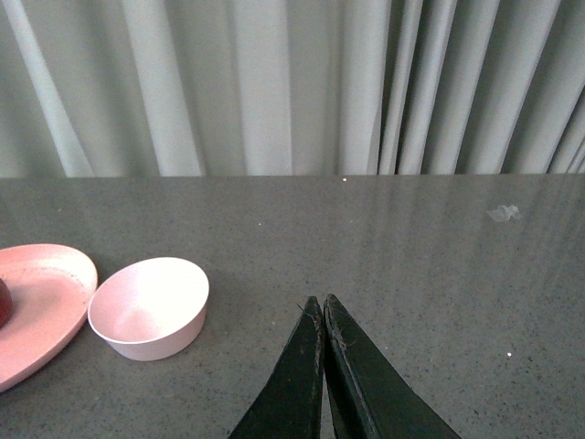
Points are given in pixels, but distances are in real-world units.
pixel column 247, row 75 to pixel column 487, row 219 straight line - 455 millimeters.
pixel column 286, row 322 depth from viewpoint - 399 millimeters.
depth of pixel column 455, row 360 - 357 millimeters.
